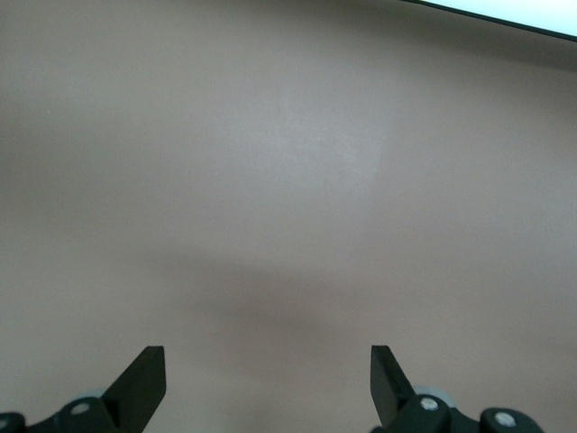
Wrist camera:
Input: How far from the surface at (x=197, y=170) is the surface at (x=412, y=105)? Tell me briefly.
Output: Just about 0.380 m.
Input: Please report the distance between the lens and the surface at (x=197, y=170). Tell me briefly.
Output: Roughly 0.598 m.
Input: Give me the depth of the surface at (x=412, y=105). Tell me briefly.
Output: 0.586 m, roughly.
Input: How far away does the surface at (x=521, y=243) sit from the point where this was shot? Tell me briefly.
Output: 0.608 m or so.
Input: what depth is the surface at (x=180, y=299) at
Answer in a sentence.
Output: It's 0.620 m away.
